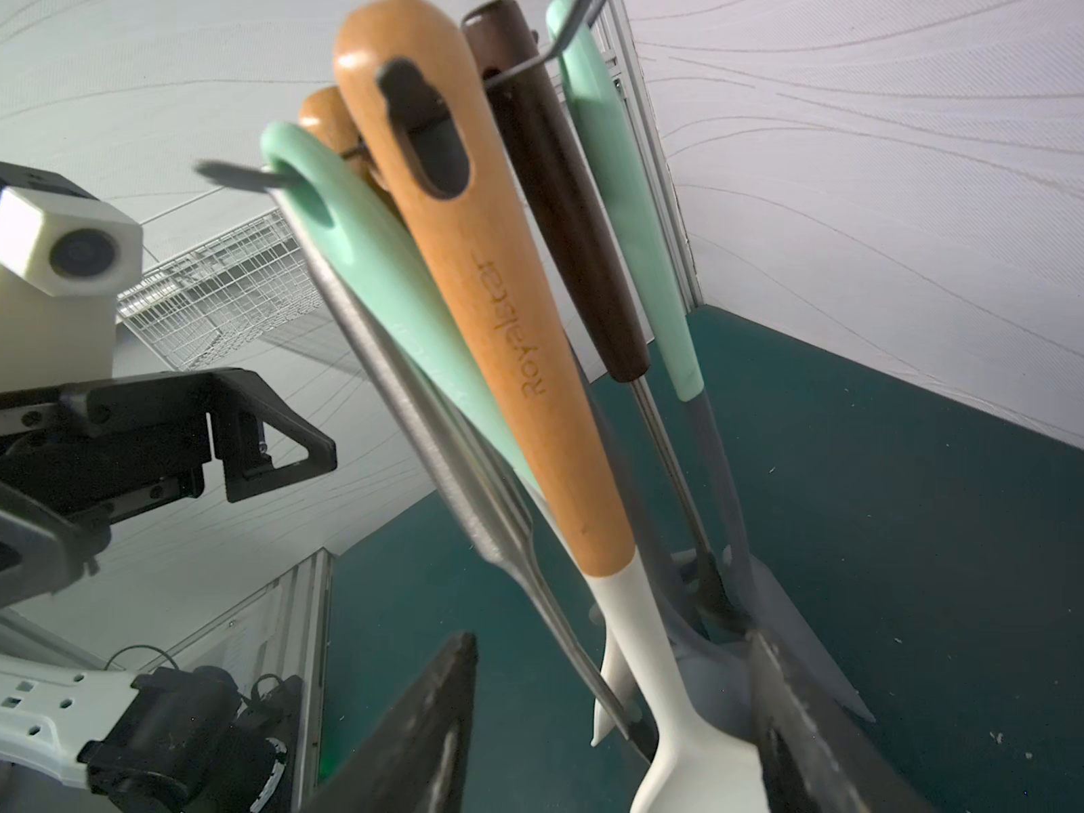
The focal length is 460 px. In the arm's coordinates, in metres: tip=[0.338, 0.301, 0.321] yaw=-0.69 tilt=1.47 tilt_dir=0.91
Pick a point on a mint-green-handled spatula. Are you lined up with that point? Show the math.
Mint-green-handled spatula: pixel (604, 131)
Where the gripper would land if lowered vertically: below the picture
Gap right in the picture ≈ 0.025 m
Gap up in the picture ≈ 0.086 m
Picture right, in the arm's axes = (cos(yaw), sin(yaw)) = (cos(-0.69), sin(-0.69)) = (0.771, -0.637)
Picture up, in the arm's axes = (-sin(yaw), cos(yaw)) = (0.637, 0.771)
Move = gap right · picture right + gap up · picture up = 0.025 · (0.771, -0.637) + 0.086 · (0.637, 0.771) = (0.074, 0.050) m
New position = tip + move = (0.338, 0.301) + (0.074, 0.050) = (0.412, 0.351) m
Distance to move = √(0.074² + 0.050²) = 0.089 m
Lined up (within 0.02 m)? 0.089 ≥ 0.02, so no
